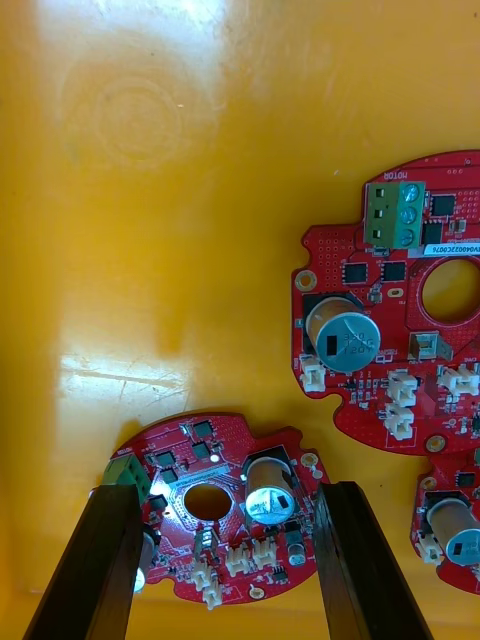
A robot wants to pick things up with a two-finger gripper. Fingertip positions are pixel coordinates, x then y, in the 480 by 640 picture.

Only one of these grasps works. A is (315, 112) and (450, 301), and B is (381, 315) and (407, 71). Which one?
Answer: A

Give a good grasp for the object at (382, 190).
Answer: [[329, 215], [443, 217]]

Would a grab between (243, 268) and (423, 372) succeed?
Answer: Yes

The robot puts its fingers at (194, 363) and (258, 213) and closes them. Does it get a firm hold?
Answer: No

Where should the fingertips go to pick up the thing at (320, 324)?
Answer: [[278, 368], [392, 282]]

